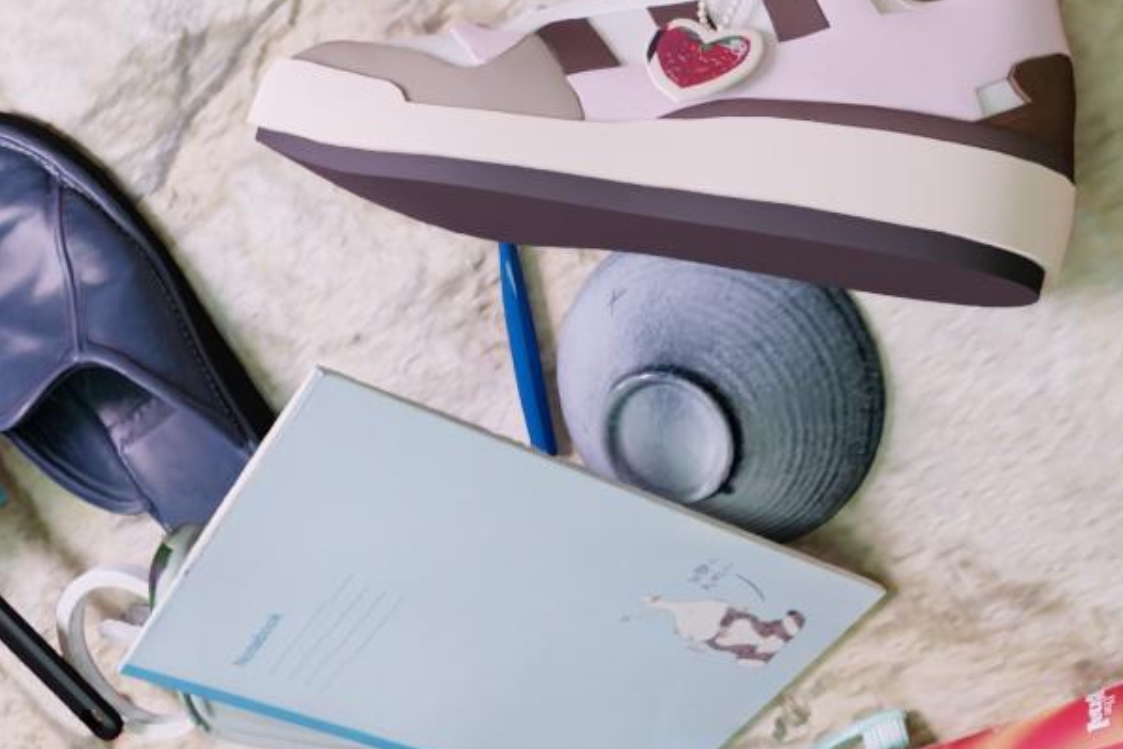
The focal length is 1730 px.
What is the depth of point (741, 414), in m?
0.64
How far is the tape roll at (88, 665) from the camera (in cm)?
85.5
